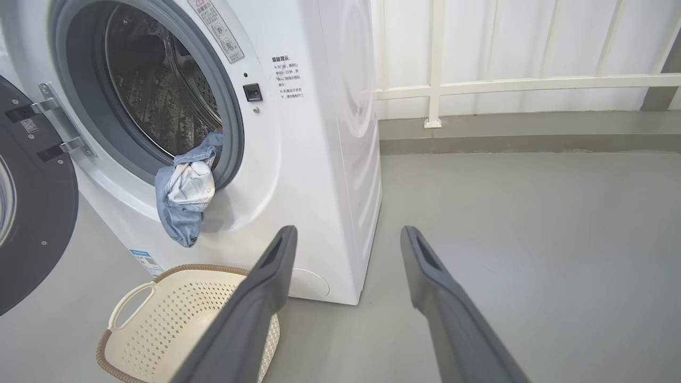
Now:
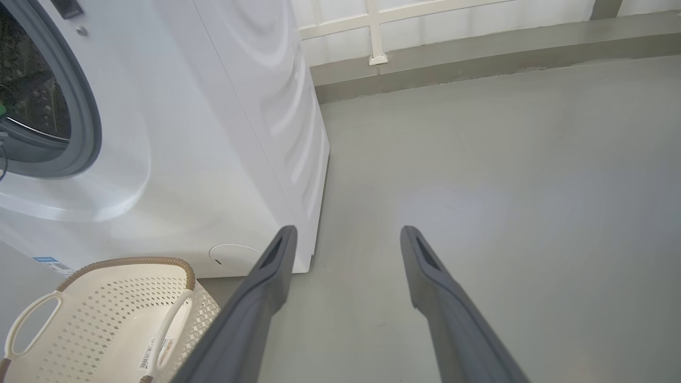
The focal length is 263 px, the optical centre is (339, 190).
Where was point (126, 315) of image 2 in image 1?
[195, 313]
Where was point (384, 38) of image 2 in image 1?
[441, 106]
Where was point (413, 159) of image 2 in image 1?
[458, 220]
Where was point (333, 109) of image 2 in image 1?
[388, 162]
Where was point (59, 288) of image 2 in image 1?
[155, 280]
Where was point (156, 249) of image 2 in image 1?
[238, 262]
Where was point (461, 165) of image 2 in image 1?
[503, 232]
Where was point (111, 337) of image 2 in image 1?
[180, 330]
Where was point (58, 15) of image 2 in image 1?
[245, 98]
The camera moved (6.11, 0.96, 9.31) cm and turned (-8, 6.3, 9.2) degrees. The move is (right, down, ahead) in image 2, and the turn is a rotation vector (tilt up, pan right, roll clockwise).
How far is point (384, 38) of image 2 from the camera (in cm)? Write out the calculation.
Same point in image 1: (441, 106)
Lens distortion: small
Without the rotation = (441, 106) rotated by (8, -6.3, -9.2) degrees = (396, 53)
Parallax in y = 53 - 38 = 15 px
Pixels from centre = 53 - 190 = -137 px
Depth = (focal length * move down - pixels from centre * move ahead) / parallax = (263 * 0.96 - (-137) * 9.31) / 15 = (252.48 - (-1275.47)) / 15 = 1527.95 / 15 = 101.9 cm
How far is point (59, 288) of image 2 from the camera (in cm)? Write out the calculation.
Same point in image 1: (155, 280)
Lens distortion: too large to triangulate
Depth ≈ 40.3 cm
